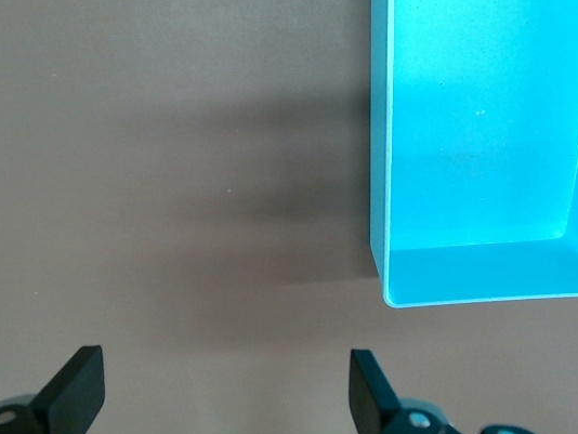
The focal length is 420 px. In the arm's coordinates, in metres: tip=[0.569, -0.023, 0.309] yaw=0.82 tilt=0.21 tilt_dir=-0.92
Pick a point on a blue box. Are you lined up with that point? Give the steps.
Blue box: at (487, 31)
Going straight down, the gripper lands at: (255, 170)
Offset right in the image ~ 0.228 m
Offset up in the image ~ 0.141 m
Image right, in the arm's axes = (cos(yaw), sin(yaw)) = (cos(0.82), sin(0.82)) = (0.682, 0.731)
Image up, in the arm's axes = (-sin(yaw), cos(yaw)) = (-0.731, 0.682)
Move = offset right * image right + offset up * image up = 0.228 * (0.682, 0.731) + 0.141 * (-0.731, 0.682) = (0.052, 0.263) m
Goal = tip + move = (0.569, -0.023) + (0.052, 0.263) = (0.621, 0.240) m
Distance to move = sqrt(0.052**2 + 0.263**2) = 0.268 m
Lined up (within 0.02 m)? 0.268 >= 0.02, so no
